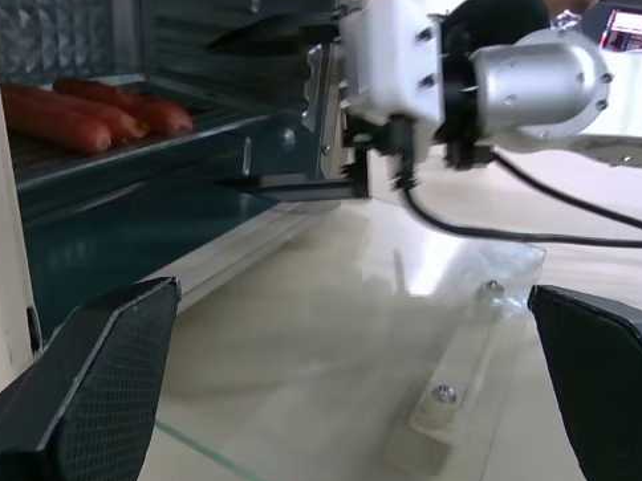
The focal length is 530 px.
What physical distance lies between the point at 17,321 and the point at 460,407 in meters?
0.20

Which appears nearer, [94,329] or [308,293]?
[94,329]

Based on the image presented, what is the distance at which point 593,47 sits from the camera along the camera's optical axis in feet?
0.88

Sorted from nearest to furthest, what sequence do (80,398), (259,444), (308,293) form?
(80,398), (259,444), (308,293)

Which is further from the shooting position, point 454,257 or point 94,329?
point 454,257

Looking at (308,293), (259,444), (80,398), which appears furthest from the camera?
(308,293)

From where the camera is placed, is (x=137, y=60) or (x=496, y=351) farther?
(x=137, y=60)

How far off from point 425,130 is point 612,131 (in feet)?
0.34

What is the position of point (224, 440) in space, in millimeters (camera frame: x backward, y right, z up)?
(-225, -42, -88)

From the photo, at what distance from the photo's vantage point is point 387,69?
0.23m

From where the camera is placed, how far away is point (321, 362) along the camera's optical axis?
277 millimetres

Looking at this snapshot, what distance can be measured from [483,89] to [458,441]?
171 mm

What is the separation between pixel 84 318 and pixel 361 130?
222 mm

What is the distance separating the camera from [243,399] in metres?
0.25

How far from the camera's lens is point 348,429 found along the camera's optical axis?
237 mm

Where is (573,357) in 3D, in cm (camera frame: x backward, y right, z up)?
(-8.4, 4.1, -1.9)

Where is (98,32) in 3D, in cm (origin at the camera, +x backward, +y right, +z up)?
(-40.0, -16.8, 15.8)

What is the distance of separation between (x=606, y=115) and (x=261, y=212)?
7.82 inches

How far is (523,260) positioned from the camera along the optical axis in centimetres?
39.4

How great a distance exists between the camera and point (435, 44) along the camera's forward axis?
248mm

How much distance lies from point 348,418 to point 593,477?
0.18m

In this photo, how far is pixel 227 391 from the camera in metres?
0.25

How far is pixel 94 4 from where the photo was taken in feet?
1.29
